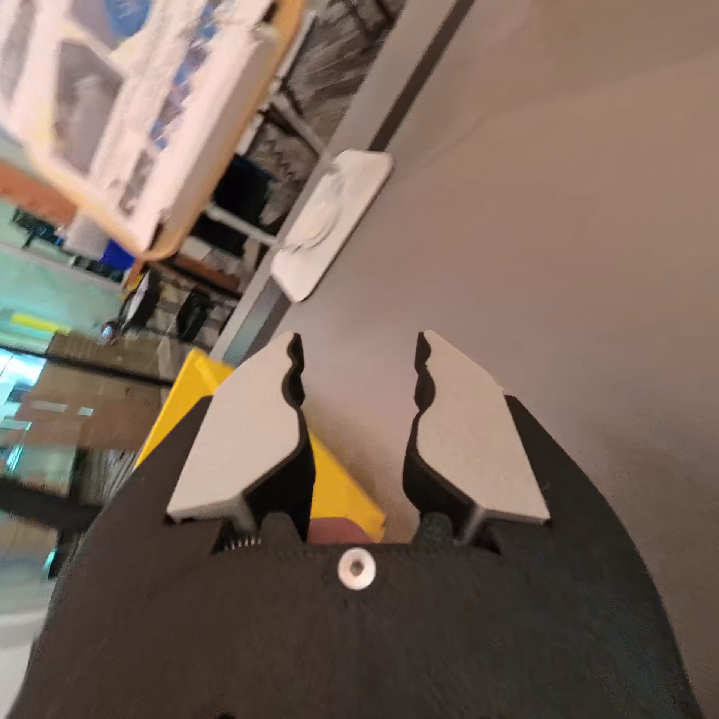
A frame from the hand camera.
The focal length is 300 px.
Which object has the greater depth, the table at (545, 233) or the spot at (696, 238)? Answer in a sentence.
Answer:
The table at (545, 233) lies farther out.
How far away does the white flat plate at (330, 225) sit from the point where this was shot? Tell me briefly.
Answer:
Around 42.4 cm.
Say the depth of the spot at (42, 440). Answer in a sentence.
Answer:
It's about 258.1 cm away.
How far are the bin at (342, 486) and the spot at (668, 406) from each other? Tell me briefly.
Answer:
21.0 cm or so.
Seen from the camera, which is farther off, the spot at (178, 228) or the spot at (373, 440)? Answer in a sentence.
Answer:
I think the spot at (178, 228).
What's the z-distance of the bin at (342, 486) from the camera? Tell me briefly.
Answer:
Depth: 24.6 cm.
distance camera the spot at (674, 167)
Tell me briefly.
Answer:
Maybe 18.0 cm.
